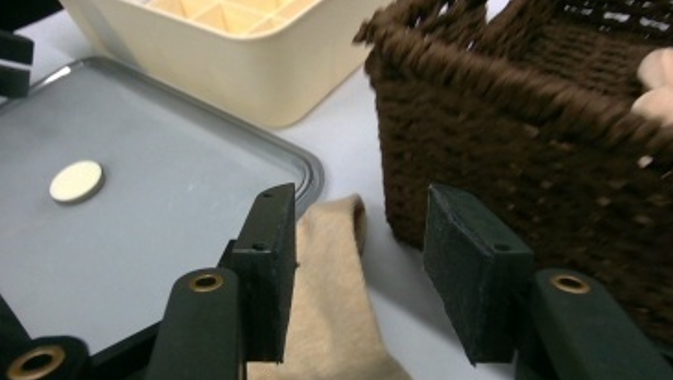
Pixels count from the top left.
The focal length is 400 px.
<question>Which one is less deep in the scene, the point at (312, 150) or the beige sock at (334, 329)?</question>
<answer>The beige sock at (334, 329).</answer>
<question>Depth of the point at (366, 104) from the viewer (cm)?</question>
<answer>29.1 cm.</answer>
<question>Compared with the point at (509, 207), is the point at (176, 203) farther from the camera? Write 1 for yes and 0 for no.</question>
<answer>1</answer>
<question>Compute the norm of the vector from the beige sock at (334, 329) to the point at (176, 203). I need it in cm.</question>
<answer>13.5 cm.</answer>
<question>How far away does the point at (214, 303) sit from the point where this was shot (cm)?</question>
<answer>6.2 cm.</answer>
